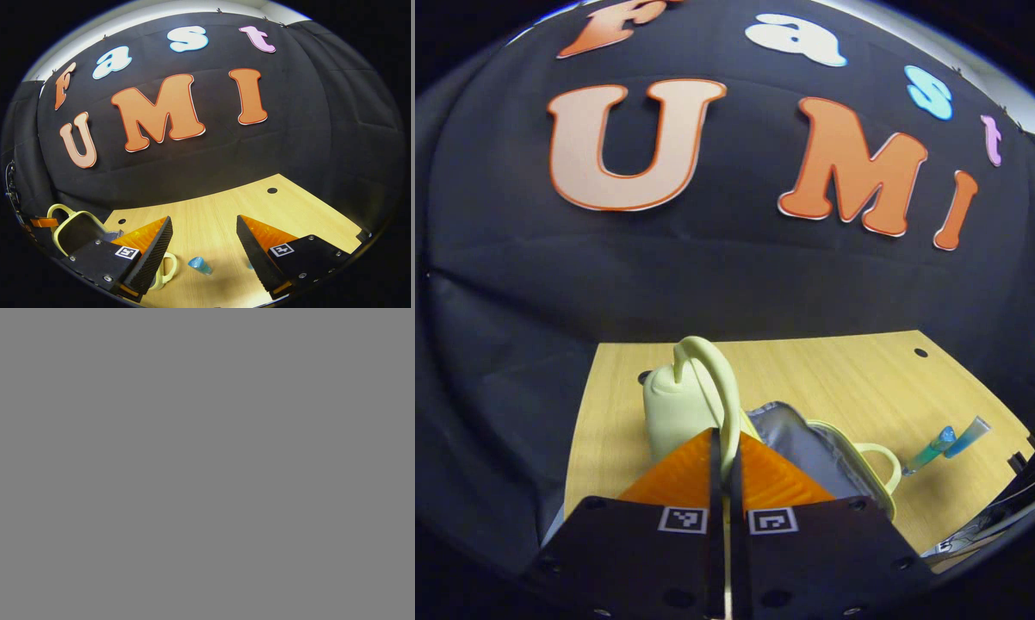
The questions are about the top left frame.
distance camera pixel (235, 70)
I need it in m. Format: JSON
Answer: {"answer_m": 0.503}
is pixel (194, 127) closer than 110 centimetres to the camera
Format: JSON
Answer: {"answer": true}
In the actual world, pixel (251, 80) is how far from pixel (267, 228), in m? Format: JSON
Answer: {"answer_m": 0.654}
